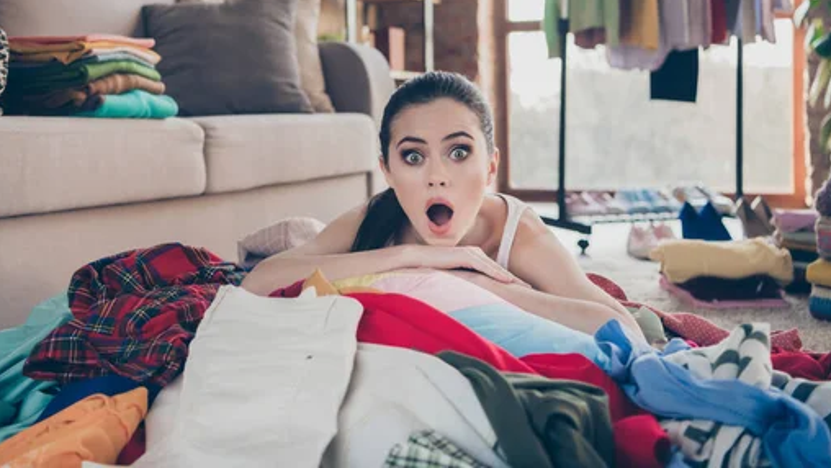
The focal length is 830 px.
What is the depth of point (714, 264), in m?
2.191
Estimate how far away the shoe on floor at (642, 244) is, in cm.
295.5
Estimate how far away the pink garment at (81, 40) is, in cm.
201.2
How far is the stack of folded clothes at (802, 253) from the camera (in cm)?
226.0
